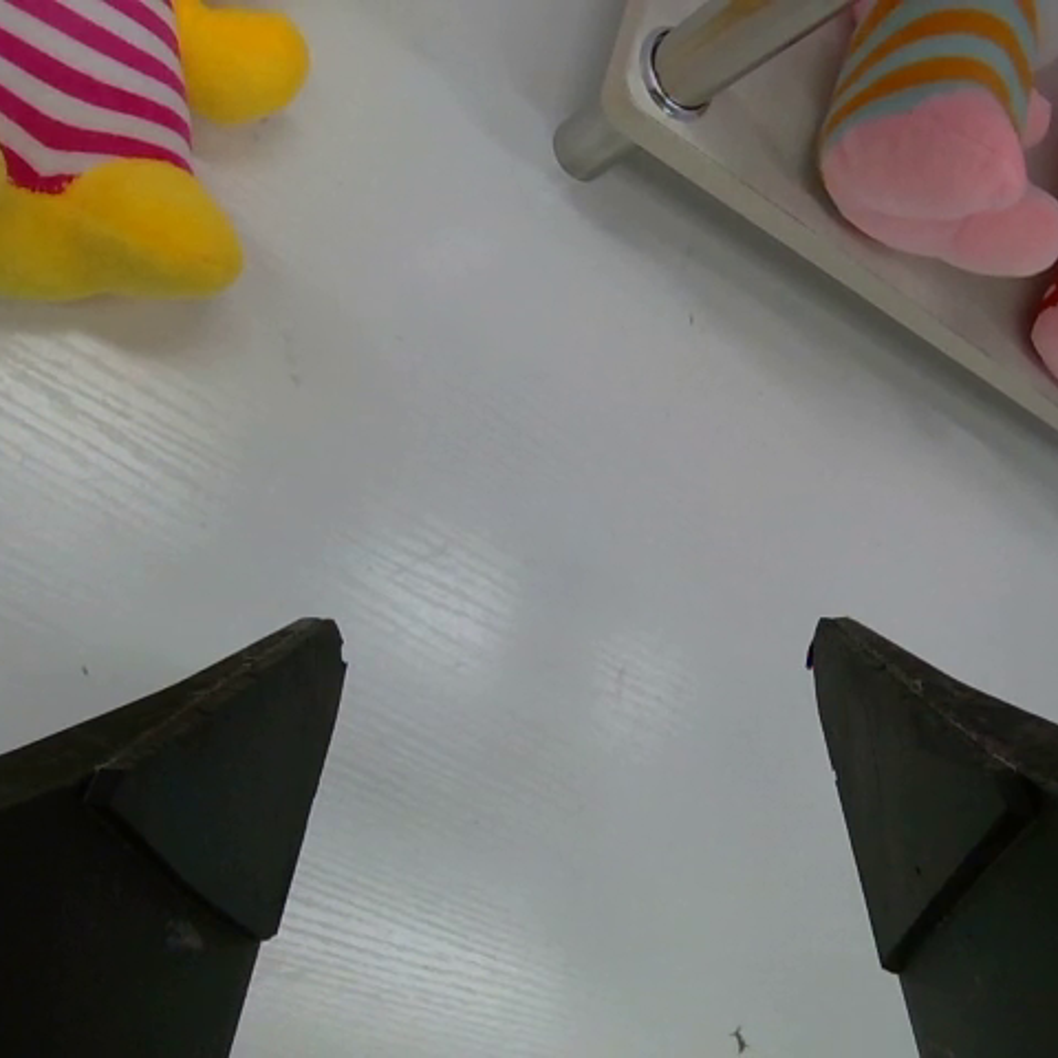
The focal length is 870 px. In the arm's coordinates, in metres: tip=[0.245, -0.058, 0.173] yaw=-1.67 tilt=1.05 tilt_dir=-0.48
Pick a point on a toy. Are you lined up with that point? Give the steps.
Toy: at (47, 186)
Going straight down, the gripper lands at: (326, 613)
Gap right in the image ~ -0.081 m
Gap up in the image ~ 0.103 m
Image right, in the arm's axes = (cos(yaw), sin(yaw)) = (cos(-1.67), sin(-1.67)) = (-0.099, -0.995)
Image up, in the arm's axes = (-sin(yaw), cos(yaw)) = (0.995, -0.099)
Move = gap right * image right + gap up * image up = -0.081 * (-0.099, -0.995) + 0.103 * (0.995, -0.099) = (0.111, 0.070) m
Goal = tip + move = (0.245, -0.058) + (0.111, 0.070) = (0.356, 0.012) m
Distance to move = sqrt(0.111**2 + 0.070**2) = 0.131 m
Lined up (within 0.02 m)? 0.131 >= 0.02, so no
